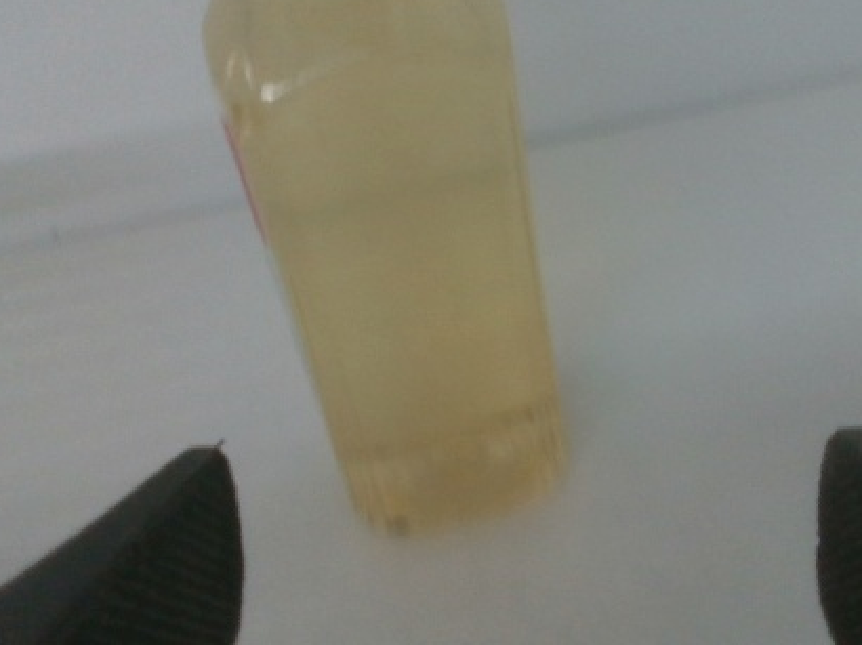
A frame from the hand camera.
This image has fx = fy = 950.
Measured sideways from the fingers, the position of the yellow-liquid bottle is 0.03 m to the left.
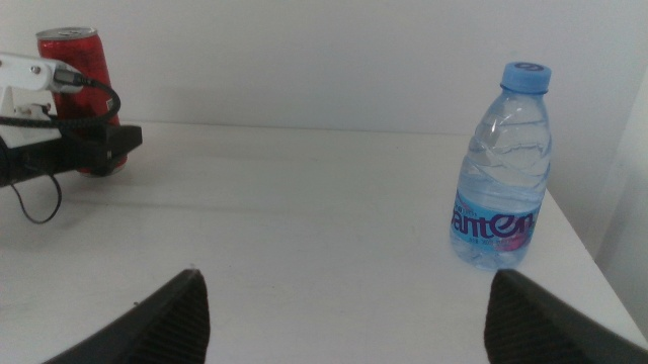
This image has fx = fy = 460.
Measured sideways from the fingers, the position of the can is 0.25 m to the left.
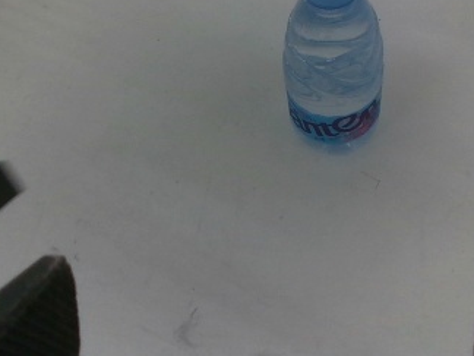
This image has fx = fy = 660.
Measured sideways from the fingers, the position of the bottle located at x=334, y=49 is 0.05 m to the right.
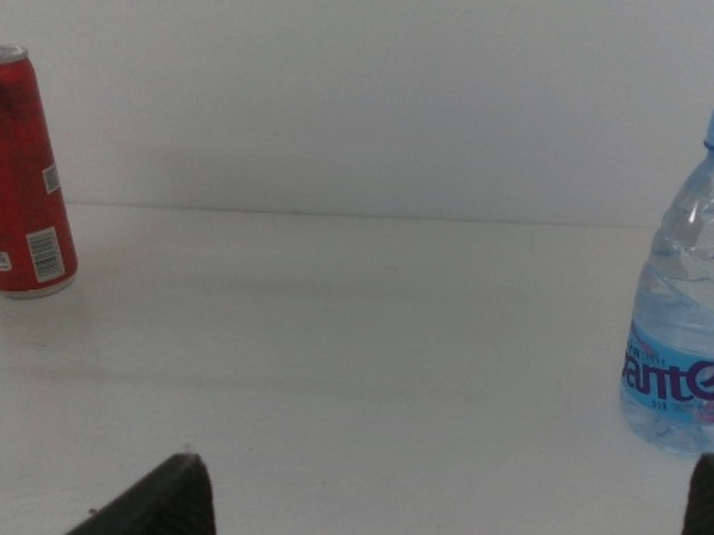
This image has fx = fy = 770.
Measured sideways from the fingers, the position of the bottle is 0.13 m to the right.
